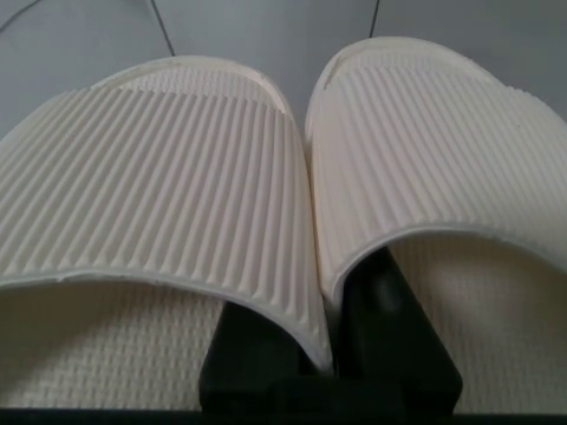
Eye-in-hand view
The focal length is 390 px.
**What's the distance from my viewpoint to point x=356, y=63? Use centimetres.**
16.4 centimetres

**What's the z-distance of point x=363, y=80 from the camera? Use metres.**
0.136 metres

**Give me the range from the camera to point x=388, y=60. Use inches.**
6.3 inches

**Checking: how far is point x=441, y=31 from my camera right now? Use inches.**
9.3 inches

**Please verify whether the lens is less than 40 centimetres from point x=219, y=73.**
yes

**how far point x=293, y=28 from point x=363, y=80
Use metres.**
0.212 metres

